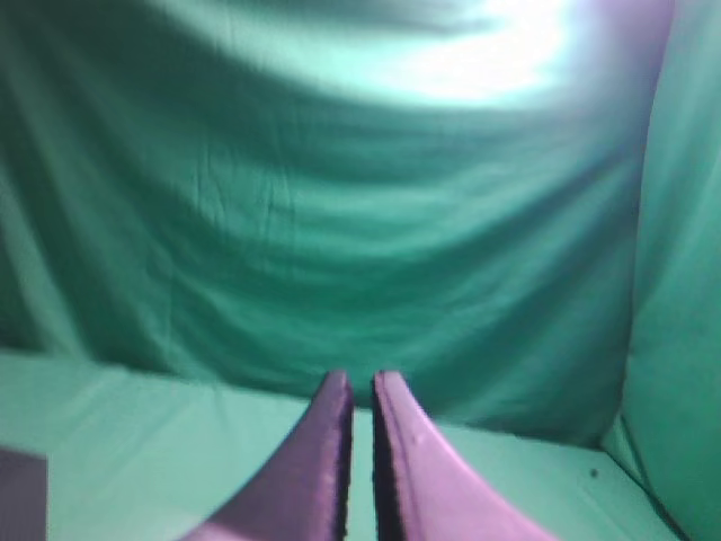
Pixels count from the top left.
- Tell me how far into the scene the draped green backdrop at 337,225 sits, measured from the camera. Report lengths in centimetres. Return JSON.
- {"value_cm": 59.0}
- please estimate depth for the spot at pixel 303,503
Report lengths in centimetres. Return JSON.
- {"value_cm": 7.0}
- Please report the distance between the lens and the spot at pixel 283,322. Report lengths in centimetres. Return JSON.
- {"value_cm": 63.7}
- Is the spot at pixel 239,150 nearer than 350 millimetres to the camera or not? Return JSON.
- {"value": false}
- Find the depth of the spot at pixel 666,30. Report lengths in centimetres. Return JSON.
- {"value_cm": 49.9}
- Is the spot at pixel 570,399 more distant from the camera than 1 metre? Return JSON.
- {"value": false}
